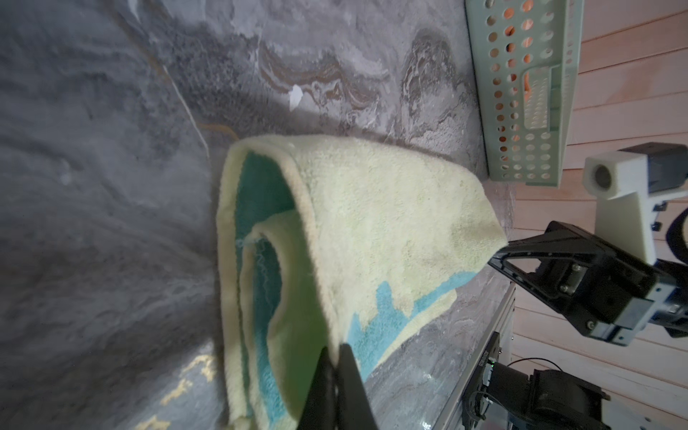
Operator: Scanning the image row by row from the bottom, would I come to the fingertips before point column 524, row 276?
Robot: yes
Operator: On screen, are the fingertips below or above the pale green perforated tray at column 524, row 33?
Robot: below
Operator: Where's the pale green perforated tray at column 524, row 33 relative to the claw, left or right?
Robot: right
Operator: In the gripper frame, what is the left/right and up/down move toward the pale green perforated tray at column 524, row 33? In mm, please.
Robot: 190 mm to the right and 136 mm up
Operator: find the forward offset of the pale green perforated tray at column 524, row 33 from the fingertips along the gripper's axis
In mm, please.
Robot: around 227 mm
